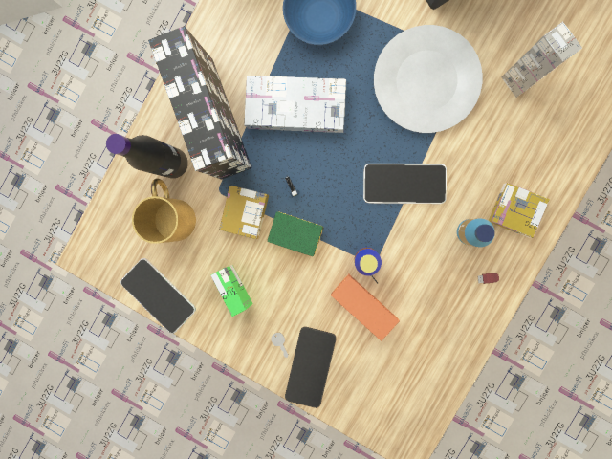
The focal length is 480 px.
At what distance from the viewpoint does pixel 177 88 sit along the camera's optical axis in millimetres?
786

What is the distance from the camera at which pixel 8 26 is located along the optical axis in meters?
1.815

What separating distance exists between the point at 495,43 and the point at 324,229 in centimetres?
47.7

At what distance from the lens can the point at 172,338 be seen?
177.3 centimetres

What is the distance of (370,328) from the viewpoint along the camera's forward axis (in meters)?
0.893

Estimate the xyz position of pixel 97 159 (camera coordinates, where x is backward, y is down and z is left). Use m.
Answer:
(-1.790, -0.258, 0.764)

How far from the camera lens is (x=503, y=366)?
5.460 ft

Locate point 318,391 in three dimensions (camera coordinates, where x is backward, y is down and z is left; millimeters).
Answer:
(-926, 312, -25)

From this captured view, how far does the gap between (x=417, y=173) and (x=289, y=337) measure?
0.400 meters

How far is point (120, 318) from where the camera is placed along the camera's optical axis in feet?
5.874

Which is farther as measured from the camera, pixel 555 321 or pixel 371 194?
pixel 555 321

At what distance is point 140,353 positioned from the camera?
5.857ft

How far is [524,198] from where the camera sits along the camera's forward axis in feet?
2.847

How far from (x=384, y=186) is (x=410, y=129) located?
117 mm

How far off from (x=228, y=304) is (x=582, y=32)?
2.722 ft

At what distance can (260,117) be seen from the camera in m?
0.901

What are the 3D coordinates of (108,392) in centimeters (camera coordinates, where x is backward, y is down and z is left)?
(-179.8, 60.0, 72.6)

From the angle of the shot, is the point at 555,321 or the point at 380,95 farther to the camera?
the point at 555,321

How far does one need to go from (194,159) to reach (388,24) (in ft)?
1.495

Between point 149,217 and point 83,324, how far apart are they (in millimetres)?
1085
